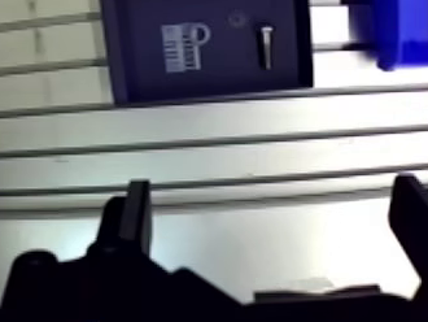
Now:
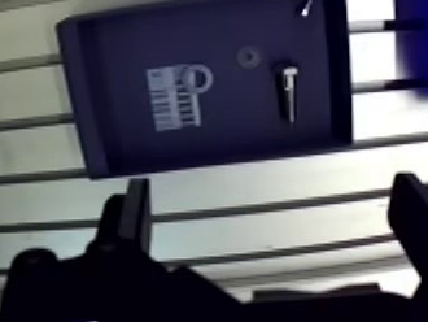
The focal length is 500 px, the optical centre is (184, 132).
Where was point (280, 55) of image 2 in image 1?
[260, 18]
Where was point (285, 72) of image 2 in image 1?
[263, 29]
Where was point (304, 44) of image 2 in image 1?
[277, 11]
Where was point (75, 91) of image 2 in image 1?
[110, 40]
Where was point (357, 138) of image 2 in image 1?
[317, 85]
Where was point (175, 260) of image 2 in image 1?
[175, 182]
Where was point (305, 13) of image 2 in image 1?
out of view
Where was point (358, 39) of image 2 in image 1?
[318, 10]
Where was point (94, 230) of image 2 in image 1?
[112, 154]
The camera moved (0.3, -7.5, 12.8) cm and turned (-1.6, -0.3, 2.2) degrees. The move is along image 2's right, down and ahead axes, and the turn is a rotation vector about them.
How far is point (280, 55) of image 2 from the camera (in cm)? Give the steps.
Match in image 1: (260, 18)
Lens distortion: small
Corrected for the turn = (260, 18) rotated by (1.6, 0.3, -2.2) degrees = (258, 0)
Disparity in y = 0 − 55 = -55 px
Pixels from centre = 0 − 132 = -132 px
Depth = (focal length × move down − pixels from centre × move ahead) / disparity = (500 × (-7.5) − (-132) × 12.8) / (-55) = (-3750 − (-1689.6)) / (-55) = -2060.4 / (-55) = 37.5 cm
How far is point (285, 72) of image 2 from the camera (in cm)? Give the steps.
Match in image 1: (263, 29)
Lens distortion: small
Corrected for the turn = (263, 29) rotated by (1.6, 0.3, -2.2) degrees = (262, 11)
Disparity in y = 11 − 72 = -61 px
Pixels from centre = 11 − 132 = -121 px
Depth = (focal length × move down − pixels from centre × move ahead) / disparity = (500 × (-7.5) − (-121) × 12.8) / (-61) = (-3750 − (-1548.8)) / (-61) = -2201.2 / (-61) = 36.1 cm
